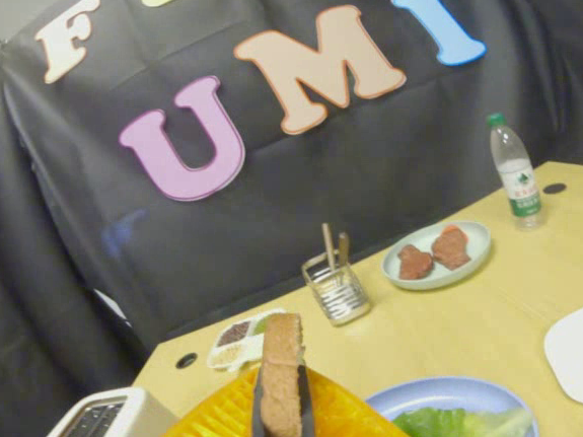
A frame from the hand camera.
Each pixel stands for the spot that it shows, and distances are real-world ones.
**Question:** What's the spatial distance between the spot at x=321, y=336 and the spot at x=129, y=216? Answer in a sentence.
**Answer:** The real-world distance between the spot at x=321, y=336 and the spot at x=129, y=216 is approximately 63.8 cm.

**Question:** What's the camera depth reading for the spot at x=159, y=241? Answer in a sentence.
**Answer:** The spot at x=159, y=241 sits 85.2 cm from the camera.

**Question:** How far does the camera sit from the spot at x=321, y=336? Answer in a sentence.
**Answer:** The z-distance from the camera to the spot at x=321, y=336 is 51.3 cm.

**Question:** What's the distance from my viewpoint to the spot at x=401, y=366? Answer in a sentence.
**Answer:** From the lens, the spot at x=401, y=366 is about 35.7 cm away.

